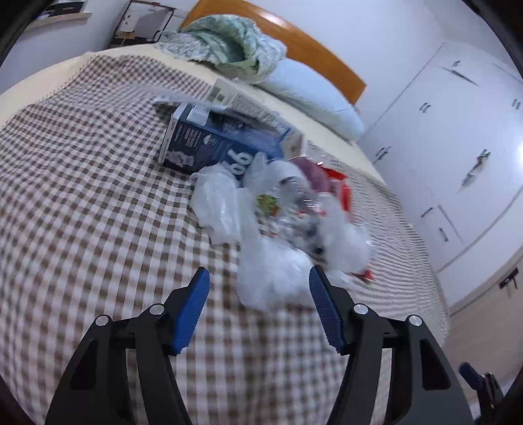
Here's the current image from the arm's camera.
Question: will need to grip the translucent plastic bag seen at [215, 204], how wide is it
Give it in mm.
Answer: Around 43mm

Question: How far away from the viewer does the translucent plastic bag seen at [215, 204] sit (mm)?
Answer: Around 164mm

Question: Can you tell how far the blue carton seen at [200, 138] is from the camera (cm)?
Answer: Around 16.7cm

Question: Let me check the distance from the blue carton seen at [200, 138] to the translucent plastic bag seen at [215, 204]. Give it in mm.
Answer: Around 64mm

